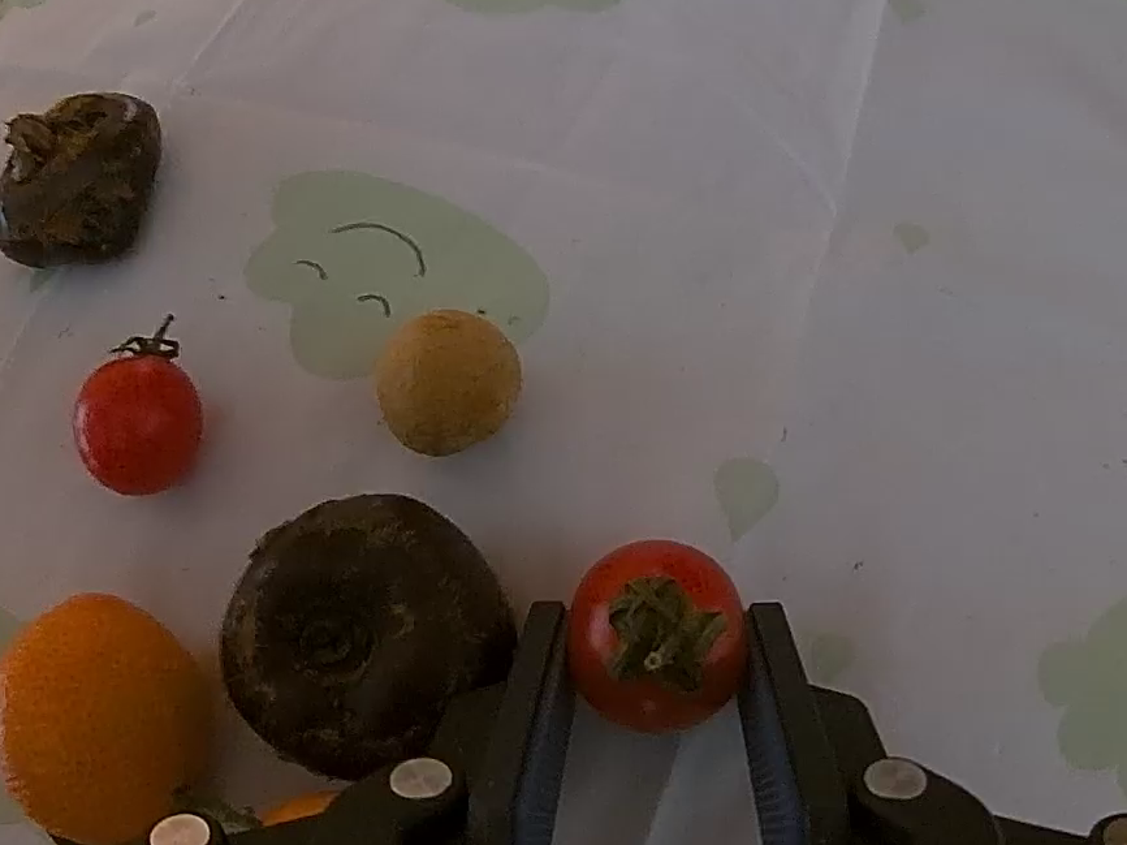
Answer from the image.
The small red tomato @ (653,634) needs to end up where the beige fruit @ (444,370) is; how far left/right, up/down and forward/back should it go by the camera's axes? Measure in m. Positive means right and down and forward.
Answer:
-0.033, -0.035, +0.023
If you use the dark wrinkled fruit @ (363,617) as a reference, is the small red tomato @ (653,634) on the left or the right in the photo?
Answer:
right
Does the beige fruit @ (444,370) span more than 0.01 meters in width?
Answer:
Yes
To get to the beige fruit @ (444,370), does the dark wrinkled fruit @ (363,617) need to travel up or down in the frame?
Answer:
up
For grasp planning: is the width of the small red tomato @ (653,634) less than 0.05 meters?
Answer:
Yes
